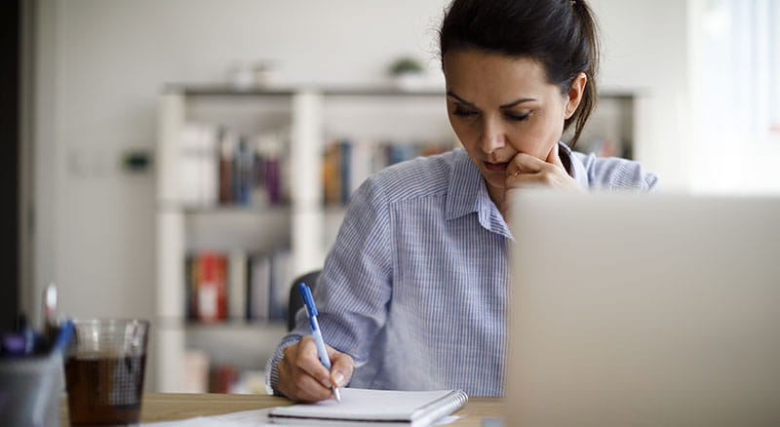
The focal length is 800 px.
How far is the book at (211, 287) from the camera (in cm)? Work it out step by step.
Opposite edges: (211, 252), (211, 322)
True span ~ 31.5 cm
Span in the image = 322 - 252 = 70 px
Distance = focal length * true span / span in the image = 800 * 31.5 / 70 = 360.0 cm
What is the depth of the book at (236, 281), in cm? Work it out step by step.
Opposite edges: (237, 249), (237, 322)
True span ~ 33.2 cm
Span in the image = 322 - 249 = 73 px
Distance = focal length * true span / span in the image = 800 * 33.2 / 73 = 363.8 cm
